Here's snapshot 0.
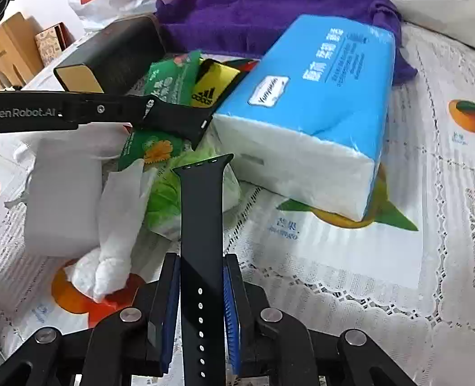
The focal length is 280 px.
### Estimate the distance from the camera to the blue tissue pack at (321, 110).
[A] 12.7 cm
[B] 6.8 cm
[A] 12.7 cm

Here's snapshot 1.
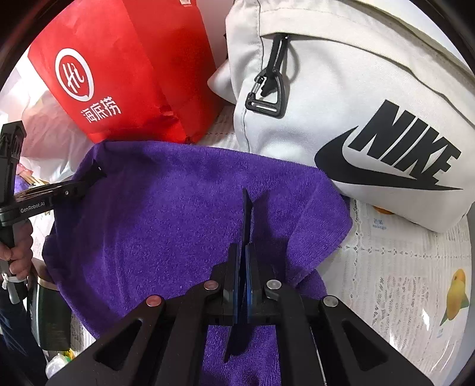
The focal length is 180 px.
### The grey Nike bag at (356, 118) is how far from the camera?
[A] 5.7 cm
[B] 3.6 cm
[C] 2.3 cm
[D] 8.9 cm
[D] 8.9 cm

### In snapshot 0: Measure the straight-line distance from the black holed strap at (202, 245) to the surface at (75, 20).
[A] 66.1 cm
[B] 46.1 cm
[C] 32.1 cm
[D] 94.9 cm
[D] 94.9 cm

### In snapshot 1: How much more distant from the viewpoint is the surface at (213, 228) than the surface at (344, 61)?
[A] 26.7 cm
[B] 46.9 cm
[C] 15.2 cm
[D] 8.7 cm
[D] 8.7 cm

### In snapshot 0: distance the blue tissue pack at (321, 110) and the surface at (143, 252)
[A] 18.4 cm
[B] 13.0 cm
[B] 13.0 cm

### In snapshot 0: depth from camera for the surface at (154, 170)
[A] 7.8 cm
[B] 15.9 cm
[B] 15.9 cm

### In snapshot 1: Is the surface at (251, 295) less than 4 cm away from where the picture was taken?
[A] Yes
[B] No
[B] No

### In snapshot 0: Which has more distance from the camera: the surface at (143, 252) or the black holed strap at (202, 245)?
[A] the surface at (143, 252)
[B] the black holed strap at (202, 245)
[A] the surface at (143, 252)

